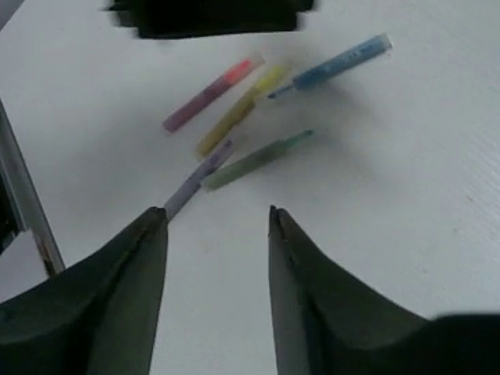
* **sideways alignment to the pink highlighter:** 0.2 in right
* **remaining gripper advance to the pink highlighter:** 11.2 in
